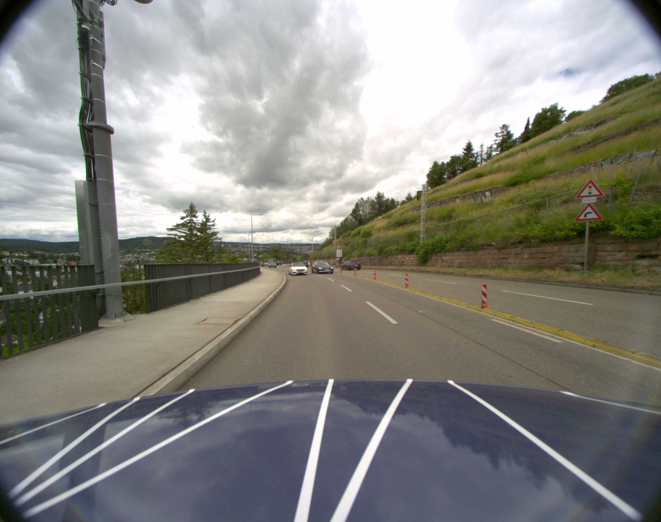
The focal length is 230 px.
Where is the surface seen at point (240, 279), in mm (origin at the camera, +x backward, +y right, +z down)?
(-14362, -5663, 971)

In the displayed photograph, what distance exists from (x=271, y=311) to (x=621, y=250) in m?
13.8

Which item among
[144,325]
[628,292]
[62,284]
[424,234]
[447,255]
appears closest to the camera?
[62,284]

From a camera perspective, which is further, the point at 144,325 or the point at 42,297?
the point at 144,325

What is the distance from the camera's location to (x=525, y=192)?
20864 millimetres

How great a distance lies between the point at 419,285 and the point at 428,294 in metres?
3.58

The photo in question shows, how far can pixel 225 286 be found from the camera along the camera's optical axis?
11593 mm

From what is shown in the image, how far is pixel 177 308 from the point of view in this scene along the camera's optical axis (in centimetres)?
734

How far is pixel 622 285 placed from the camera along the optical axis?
8.39m

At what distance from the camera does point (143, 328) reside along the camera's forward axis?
534 cm

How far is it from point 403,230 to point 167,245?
102ft

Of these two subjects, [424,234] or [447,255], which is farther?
[424,234]

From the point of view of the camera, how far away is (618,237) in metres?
8.91

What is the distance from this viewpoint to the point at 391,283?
15244mm

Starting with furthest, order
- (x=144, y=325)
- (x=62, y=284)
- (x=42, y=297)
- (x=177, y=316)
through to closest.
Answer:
1. (x=177, y=316)
2. (x=144, y=325)
3. (x=62, y=284)
4. (x=42, y=297)

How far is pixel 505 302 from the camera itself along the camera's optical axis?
25.9ft

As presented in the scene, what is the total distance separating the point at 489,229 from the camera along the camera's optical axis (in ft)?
56.2

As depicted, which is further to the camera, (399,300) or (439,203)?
(439,203)

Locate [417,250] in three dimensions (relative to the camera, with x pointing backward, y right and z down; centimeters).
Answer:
(-2367, 869, -128)

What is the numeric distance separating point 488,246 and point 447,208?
1517cm

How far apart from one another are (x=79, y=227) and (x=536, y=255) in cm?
1761

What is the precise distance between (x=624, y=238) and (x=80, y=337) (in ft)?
54.3

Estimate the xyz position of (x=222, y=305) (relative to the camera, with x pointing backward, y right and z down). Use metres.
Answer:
(-8.01, -3.77, 1.46)
